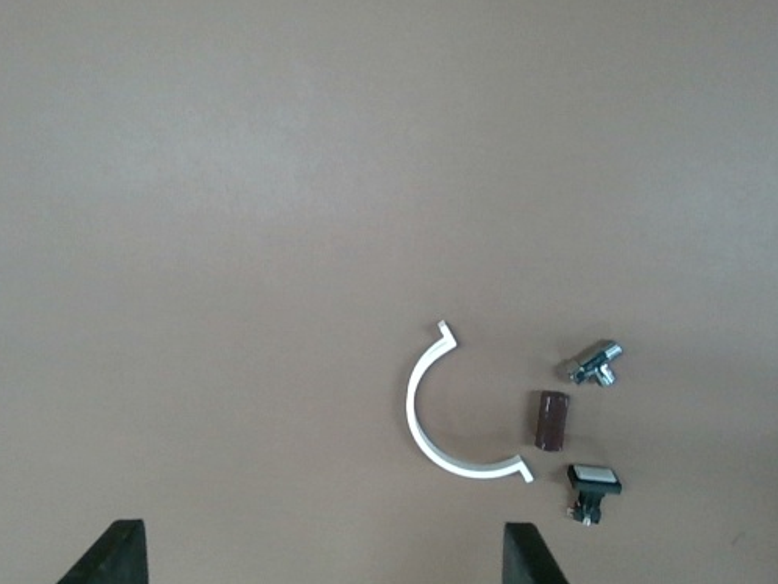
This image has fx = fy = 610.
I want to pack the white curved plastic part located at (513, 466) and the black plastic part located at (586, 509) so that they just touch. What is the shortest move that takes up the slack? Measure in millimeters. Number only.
43
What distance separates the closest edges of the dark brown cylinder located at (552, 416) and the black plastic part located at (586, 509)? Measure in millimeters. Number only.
30
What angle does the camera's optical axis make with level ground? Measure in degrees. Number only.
84
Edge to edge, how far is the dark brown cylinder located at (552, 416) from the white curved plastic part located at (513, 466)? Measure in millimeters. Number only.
22
